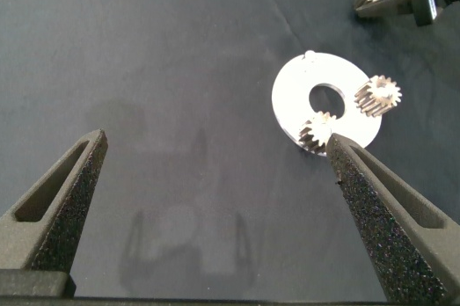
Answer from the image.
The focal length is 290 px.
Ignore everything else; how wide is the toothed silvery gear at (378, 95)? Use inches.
1.2 inches
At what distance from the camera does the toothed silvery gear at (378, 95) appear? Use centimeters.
19.4 centimeters
